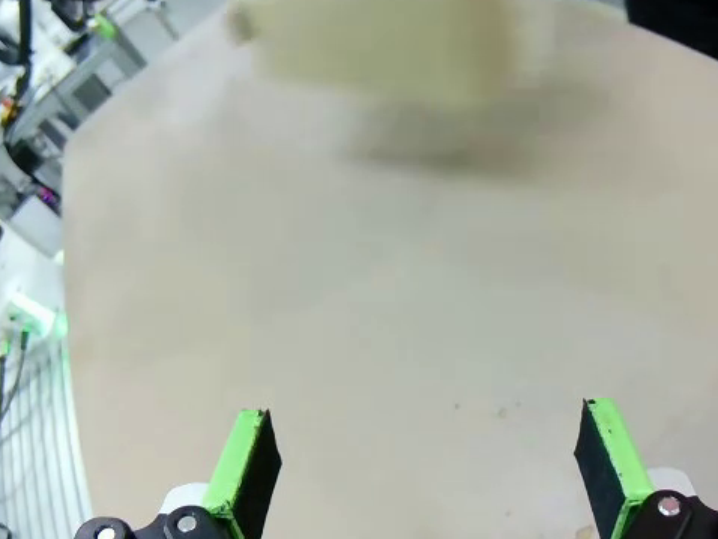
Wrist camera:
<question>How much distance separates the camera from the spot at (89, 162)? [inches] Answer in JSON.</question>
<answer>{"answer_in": 30.0}</answer>
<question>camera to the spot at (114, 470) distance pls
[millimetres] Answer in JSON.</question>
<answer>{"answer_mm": 379}</answer>
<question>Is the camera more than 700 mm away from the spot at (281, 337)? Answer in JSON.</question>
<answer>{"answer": false}</answer>
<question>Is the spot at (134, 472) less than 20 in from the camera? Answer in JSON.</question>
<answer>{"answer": true}</answer>
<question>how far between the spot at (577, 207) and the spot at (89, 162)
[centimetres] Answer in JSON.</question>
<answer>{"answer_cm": 71.6}</answer>
